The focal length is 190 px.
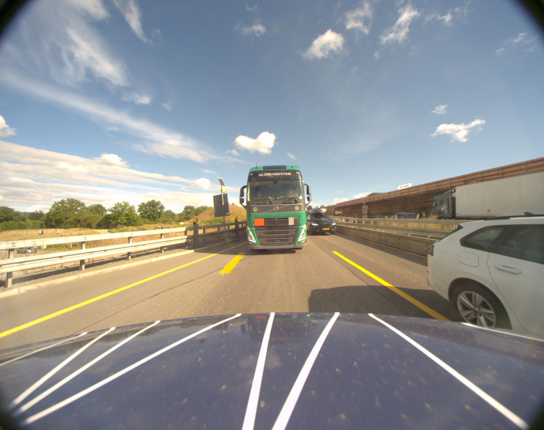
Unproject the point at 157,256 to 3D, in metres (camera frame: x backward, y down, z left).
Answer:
(-8.27, 1.72, 4.99)

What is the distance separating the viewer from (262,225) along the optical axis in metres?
7.35

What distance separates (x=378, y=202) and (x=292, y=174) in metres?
41.6

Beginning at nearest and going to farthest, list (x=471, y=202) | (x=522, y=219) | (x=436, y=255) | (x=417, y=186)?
(x=436, y=255), (x=522, y=219), (x=471, y=202), (x=417, y=186)

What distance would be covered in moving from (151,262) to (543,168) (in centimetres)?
3003

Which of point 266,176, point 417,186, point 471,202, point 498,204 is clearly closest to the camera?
point 266,176

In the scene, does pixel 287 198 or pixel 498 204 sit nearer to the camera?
pixel 287 198

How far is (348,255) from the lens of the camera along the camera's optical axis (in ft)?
25.0

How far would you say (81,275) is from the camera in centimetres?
591

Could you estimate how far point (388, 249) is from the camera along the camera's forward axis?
27.9ft

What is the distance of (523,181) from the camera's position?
13.6m

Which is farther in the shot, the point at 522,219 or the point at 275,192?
the point at 522,219

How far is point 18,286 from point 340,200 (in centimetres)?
6549

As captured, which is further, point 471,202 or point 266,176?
point 471,202

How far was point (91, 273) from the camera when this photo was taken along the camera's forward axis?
610cm

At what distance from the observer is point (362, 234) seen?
38.0ft

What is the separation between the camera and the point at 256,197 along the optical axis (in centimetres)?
934

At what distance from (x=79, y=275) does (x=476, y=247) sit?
31.1 feet

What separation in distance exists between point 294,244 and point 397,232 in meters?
7.21

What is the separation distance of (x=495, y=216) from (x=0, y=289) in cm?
2707

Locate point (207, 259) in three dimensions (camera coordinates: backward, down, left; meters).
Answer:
(-7.81, 1.73, 2.69)

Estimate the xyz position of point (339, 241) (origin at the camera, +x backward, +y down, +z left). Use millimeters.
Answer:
(-11258, 1457, -3887)

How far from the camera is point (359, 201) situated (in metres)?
49.8
